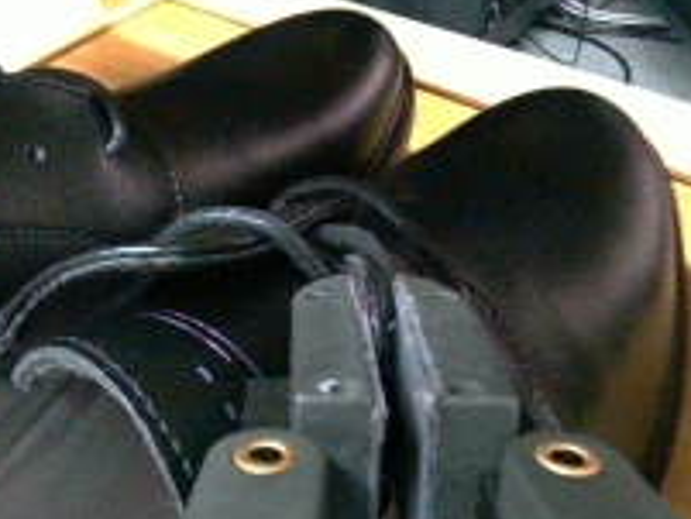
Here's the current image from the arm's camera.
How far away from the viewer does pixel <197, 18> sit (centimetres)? 38.9 cm
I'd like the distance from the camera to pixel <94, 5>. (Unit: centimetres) 39.9 cm
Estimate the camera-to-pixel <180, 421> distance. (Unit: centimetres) 8.4 cm
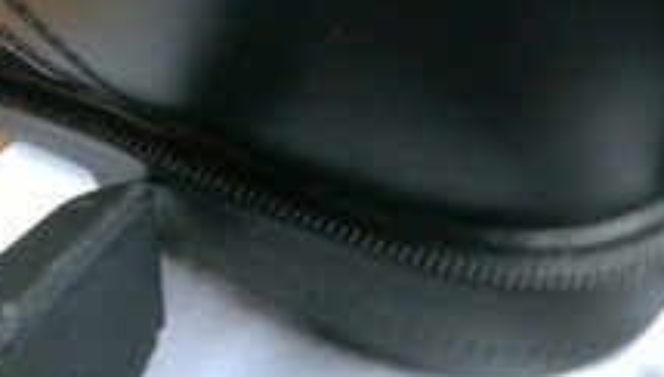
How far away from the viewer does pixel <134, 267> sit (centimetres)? 8.8 cm
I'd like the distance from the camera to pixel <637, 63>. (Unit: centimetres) 6.9 cm
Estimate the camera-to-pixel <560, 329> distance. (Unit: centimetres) 8.3 cm
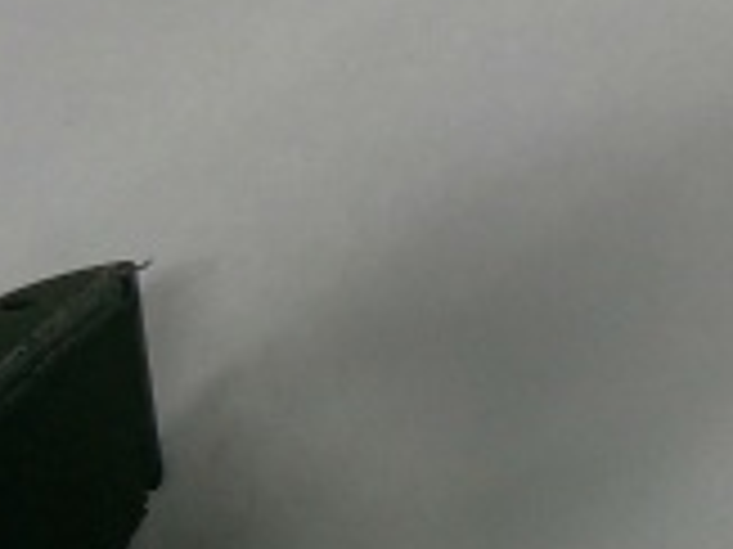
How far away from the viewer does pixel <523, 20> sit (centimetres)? 12.8 cm
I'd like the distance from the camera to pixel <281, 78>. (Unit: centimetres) 13.1 cm
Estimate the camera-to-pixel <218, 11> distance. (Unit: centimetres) 13.7 cm
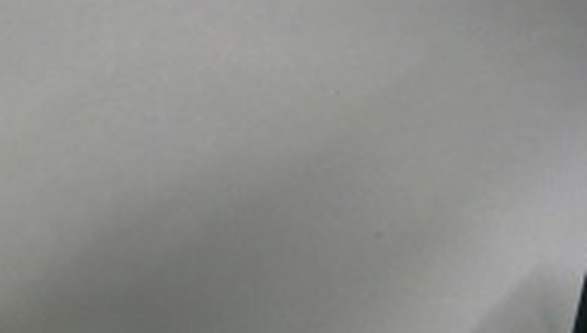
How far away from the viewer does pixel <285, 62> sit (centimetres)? 14.0 cm
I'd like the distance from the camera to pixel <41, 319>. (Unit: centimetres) 10.5 cm
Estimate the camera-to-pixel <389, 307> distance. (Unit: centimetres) 11.6 cm
